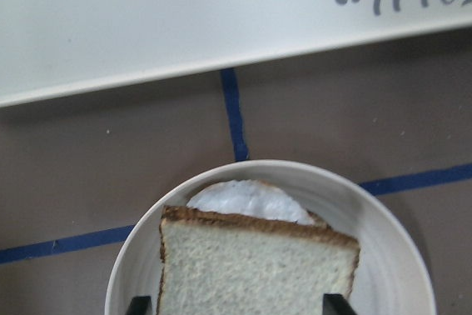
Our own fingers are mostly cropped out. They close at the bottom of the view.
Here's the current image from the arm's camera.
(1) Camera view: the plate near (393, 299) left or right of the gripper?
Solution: right
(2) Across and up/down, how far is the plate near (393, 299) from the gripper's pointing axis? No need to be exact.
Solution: 10 centimeters to the right, 3 centimeters down
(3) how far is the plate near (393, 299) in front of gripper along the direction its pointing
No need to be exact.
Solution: 8 centimeters
